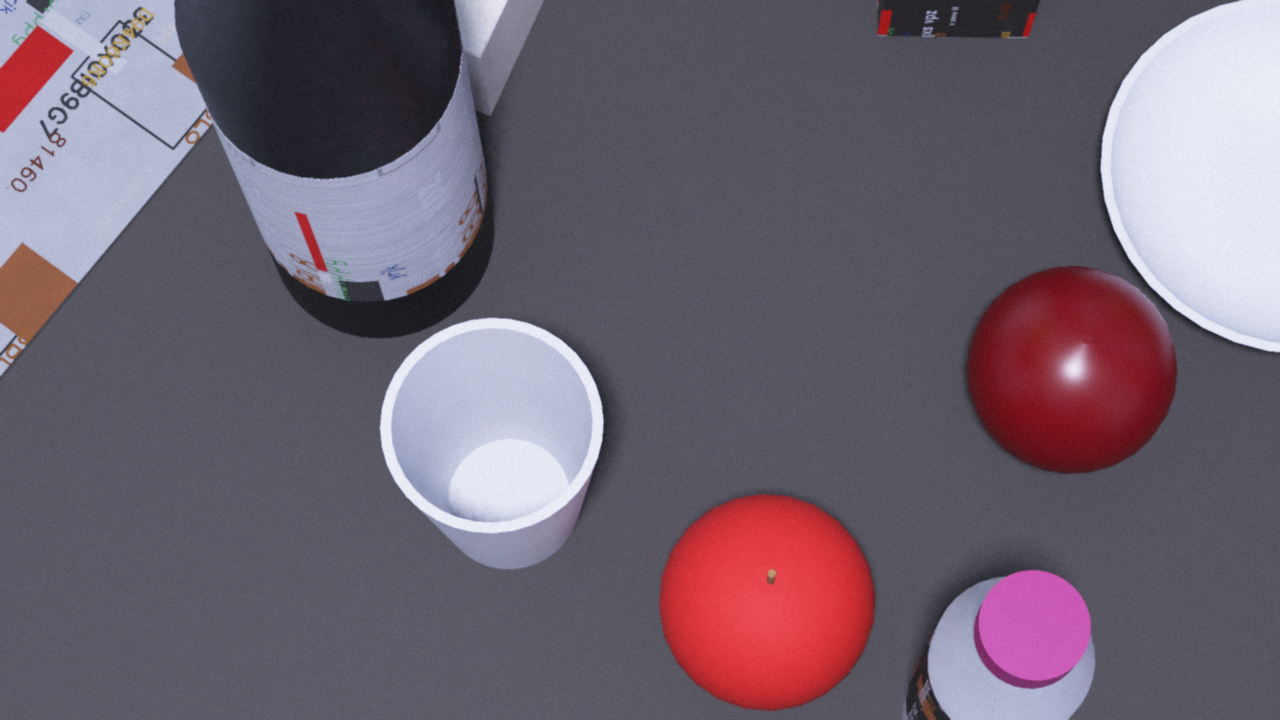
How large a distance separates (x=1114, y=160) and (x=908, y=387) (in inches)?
4.00

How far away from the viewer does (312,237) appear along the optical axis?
79.7cm

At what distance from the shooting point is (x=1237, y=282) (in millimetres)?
888

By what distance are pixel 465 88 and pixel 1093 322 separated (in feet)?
0.683

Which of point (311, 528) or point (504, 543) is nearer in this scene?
point (504, 543)

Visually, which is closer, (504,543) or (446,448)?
(504,543)

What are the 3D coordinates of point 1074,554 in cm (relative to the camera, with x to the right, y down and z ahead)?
(14.2, 6.4, 86.5)

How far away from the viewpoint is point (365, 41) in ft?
2.276

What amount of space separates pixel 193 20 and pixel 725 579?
0.235 meters

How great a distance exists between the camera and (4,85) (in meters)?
1.853

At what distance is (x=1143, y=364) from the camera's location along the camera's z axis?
821 mm

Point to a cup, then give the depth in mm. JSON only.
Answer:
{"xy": [494, 438], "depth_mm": 872}

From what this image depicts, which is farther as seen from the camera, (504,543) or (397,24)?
(504,543)

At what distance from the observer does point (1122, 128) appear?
0.884 meters

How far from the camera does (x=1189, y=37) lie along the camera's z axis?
2.919 feet

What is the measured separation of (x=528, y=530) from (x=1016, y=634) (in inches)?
6.08

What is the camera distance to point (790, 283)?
0.893 meters

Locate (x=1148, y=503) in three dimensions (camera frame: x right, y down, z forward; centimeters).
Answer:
(16.7, 4.7, 87.0)
